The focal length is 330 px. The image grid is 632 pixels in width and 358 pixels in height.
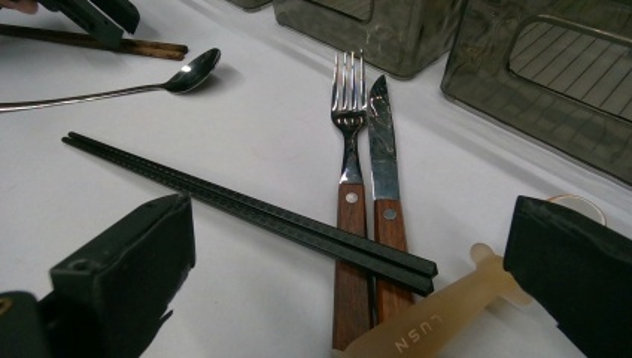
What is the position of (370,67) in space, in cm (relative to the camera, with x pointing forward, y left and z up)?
(23.8, -4.0, 8.2)

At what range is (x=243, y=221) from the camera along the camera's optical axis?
16.4 cm

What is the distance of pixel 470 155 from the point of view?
7.05 inches

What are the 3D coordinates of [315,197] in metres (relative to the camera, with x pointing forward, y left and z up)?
(0.169, 0.000, -0.010)

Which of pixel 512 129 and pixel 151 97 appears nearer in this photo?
pixel 512 129

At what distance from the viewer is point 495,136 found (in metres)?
0.19

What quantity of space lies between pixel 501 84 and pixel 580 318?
0.478ft

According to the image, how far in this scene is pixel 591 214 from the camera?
0.492 ft

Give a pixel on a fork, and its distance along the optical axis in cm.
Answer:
(348, 112), 20.6 cm

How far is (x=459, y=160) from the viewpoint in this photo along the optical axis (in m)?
0.18

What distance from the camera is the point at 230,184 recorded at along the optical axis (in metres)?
0.18

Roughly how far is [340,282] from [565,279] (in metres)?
0.08

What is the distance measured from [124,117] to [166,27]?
133 mm

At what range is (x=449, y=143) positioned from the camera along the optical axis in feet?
0.61

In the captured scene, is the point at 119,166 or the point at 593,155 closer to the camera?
the point at 593,155

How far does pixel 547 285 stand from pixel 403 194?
9.6 cm

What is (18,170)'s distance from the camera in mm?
200

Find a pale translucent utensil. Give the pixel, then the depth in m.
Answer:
(418, 328), 0.103 m

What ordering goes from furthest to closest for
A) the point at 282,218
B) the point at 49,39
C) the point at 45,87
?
the point at 49,39
the point at 45,87
the point at 282,218

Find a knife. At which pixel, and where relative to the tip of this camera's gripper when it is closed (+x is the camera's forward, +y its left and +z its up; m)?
[380,142], offset (0.073, -0.028, 0.027)
